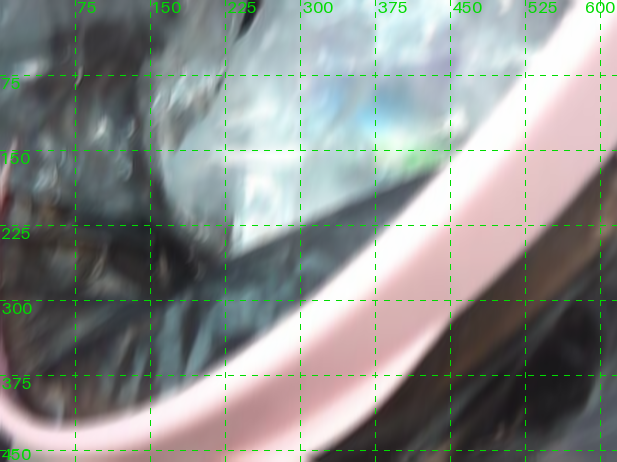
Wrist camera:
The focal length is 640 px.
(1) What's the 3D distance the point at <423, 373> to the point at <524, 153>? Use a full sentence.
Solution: The straight-line distance between the point at <423, 373> and the point at <524, 153> is 3.4 centimetres.
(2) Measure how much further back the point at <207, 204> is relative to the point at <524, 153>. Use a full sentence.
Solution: The depth gap between the point at <524, 153> and the farther point at <207, 204> is 11.7 centimetres.
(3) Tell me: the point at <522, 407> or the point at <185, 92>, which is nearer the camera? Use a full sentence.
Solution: Between the point at <522, 407> and the point at <185, 92>, the one closer to the camera is the point at <522, 407>.
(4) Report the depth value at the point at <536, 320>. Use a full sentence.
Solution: The z-distance from the camera to the point at <536, 320> is 8.9 centimetres.
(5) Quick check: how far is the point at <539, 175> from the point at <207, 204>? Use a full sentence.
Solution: The point at <207, 204> lies at a distance from the point at <539, 175> of about 13.0 centimetres.
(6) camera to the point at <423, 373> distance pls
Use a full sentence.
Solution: The depth of the point at <423, 373> is 9.1 centimetres.
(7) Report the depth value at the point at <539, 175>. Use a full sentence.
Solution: The scene depth at the point at <539, 175> is 7.9 centimetres.
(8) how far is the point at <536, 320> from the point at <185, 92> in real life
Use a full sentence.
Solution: Measured point to point, the point at <185, 92> and the point at <536, 320> are 15.8 centimetres apart.
